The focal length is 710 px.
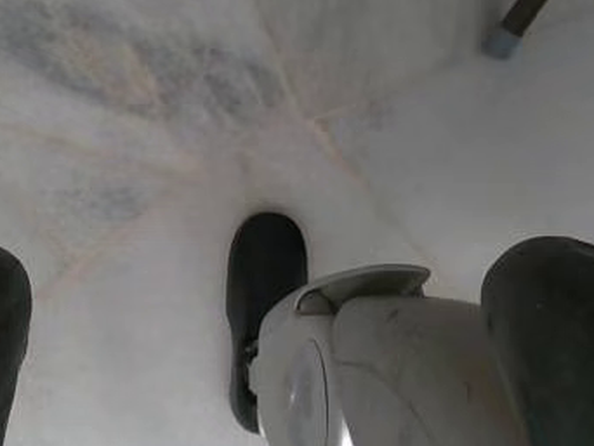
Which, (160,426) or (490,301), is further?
(160,426)

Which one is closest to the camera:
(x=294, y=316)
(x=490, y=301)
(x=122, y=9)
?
(x=490, y=301)

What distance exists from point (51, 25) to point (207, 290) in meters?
0.267

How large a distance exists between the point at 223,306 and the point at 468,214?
9.06 inches

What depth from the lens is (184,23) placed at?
602 mm

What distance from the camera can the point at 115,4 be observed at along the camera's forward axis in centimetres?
59.4

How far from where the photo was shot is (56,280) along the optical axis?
595 mm

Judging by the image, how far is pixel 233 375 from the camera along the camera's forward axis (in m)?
0.601

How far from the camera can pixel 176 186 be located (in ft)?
1.985

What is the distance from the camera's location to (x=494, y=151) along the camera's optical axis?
0.641 metres

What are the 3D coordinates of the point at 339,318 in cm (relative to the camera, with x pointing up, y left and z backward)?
(-3.4, -1.5, -25.5)

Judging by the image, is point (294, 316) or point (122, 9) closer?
point (294, 316)

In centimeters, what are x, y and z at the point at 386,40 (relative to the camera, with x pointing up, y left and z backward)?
(15.7, -7.5, -62.5)

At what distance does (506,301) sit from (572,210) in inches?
23.21

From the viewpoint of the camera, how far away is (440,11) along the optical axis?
0.631 m

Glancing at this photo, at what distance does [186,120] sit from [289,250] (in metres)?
0.143

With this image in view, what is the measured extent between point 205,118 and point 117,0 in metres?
0.127

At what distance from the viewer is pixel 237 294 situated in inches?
23.01

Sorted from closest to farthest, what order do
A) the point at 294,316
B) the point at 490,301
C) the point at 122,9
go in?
the point at 490,301 → the point at 294,316 → the point at 122,9

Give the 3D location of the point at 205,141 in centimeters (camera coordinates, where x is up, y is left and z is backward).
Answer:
(7.0, 8.0, -60.7)

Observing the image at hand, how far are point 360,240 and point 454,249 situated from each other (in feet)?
0.275

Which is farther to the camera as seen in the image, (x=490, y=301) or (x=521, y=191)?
(x=521, y=191)

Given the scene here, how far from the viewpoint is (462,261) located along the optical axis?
641mm
